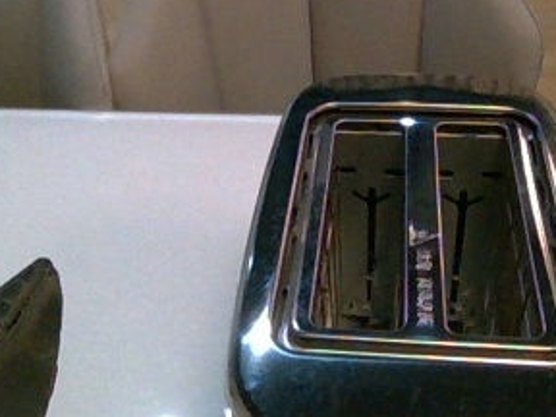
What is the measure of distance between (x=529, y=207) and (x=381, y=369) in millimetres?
123

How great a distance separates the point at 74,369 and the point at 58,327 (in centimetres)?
45.1

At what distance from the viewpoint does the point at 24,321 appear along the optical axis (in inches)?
3.57

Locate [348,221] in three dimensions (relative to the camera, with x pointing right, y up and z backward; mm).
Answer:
(39, -6, -424)

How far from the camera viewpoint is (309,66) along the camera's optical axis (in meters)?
0.939

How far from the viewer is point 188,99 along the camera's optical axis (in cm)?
87.6

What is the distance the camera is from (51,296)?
0.100 m

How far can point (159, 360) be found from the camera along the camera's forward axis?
0.537 m

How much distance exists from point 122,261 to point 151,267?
0.080 ft

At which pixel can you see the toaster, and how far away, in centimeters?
[429,325], 30.0 centimeters

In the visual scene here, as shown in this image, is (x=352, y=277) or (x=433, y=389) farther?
(x=352, y=277)

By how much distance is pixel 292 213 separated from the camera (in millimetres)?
357

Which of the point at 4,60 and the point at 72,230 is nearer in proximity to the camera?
the point at 72,230

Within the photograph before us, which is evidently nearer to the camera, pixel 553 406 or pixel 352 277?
pixel 553 406

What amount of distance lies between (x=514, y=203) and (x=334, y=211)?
0.088m

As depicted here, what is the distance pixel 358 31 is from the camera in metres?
0.921

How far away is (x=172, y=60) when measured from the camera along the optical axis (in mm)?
847

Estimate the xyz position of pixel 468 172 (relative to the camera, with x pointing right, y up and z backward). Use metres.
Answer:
(0.104, 0.020, -0.417)
